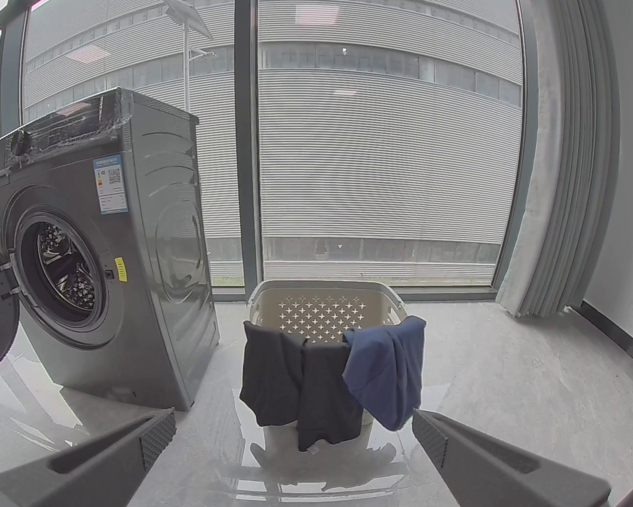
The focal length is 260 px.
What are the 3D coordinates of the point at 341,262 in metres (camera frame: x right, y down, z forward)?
(0.132, 0.049, 1.360)

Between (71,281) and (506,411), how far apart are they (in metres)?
1.456

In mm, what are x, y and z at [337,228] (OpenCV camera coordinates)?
(108, -126, 1295)

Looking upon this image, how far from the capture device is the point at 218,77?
38.31 inches

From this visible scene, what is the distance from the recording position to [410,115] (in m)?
1.143

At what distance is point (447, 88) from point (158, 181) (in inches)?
52.87

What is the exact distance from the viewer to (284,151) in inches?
45.24

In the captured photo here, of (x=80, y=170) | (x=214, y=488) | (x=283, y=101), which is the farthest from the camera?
(x=283, y=101)

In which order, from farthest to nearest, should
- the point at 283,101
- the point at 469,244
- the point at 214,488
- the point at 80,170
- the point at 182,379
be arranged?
the point at 469,244
the point at 283,101
the point at 182,379
the point at 214,488
the point at 80,170

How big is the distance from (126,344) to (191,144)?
1.940 ft

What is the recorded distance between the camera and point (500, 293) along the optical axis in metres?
1.297

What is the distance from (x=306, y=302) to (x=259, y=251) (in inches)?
21.75

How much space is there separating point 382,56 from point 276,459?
158.3 centimetres

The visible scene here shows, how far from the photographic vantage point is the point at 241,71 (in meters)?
0.878

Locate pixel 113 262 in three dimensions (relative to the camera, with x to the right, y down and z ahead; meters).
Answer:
(-0.424, 0.010, 0.441)

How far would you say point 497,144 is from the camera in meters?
1.220

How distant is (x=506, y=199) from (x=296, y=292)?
54.43 inches

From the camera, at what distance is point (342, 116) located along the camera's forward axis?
1.121m

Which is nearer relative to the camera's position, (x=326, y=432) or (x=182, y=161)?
(x=326, y=432)

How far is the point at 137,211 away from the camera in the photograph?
43.1 centimetres

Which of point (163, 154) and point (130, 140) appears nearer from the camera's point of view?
point (130, 140)

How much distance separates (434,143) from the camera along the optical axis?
1.198m

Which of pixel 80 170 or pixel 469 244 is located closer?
pixel 80 170
